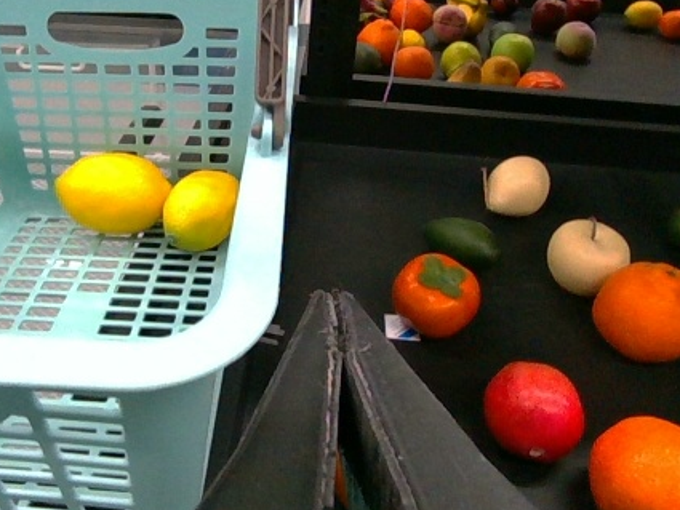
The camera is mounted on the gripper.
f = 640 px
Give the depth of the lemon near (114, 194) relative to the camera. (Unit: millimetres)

About 471mm.

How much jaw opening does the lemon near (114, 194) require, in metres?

About 0.078m.

